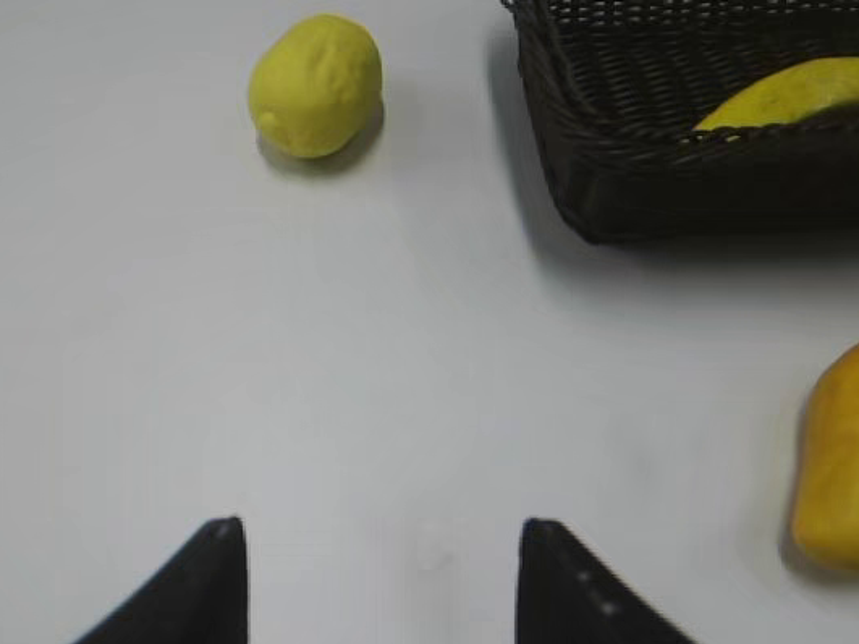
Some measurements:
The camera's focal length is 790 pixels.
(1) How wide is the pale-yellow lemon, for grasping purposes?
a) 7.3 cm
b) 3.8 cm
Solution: a) 7.3 cm
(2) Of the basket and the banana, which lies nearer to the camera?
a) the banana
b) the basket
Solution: b) the basket
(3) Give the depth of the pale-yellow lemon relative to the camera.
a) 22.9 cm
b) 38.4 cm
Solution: b) 38.4 cm
